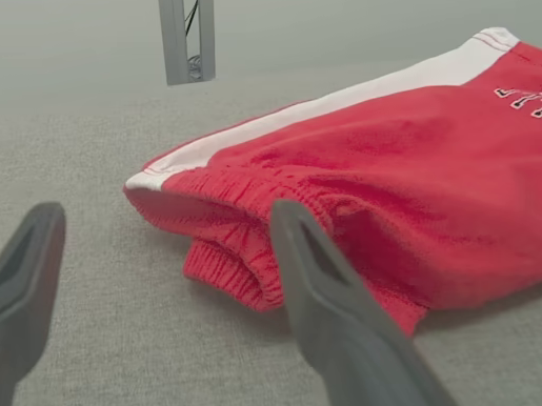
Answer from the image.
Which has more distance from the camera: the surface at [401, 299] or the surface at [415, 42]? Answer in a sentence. Between the surface at [415, 42] and the surface at [401, 299], the more distant from the lens is the surface at [415, 42].
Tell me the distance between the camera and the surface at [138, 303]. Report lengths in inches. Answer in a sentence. Relative to the camera, the surface at [138, 303] sits at a depth of 8in.
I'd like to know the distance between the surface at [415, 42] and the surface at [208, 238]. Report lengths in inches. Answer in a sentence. A straight line from the surface at [415, 42] to the surface at [208, 238] would be 26in long.
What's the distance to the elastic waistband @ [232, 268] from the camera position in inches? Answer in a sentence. The elastic waistband @ [232, 268] sits 8in from the camera.
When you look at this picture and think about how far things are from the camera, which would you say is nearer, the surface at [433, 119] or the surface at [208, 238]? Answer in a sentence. From the camera's viewpoint, the closer of the surface at [433, 119] and the surface at [208, 238] is the surface at [208, 238].
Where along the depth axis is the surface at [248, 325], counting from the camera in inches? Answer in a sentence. The camera depth at the surface at [248, 325] is 8in.
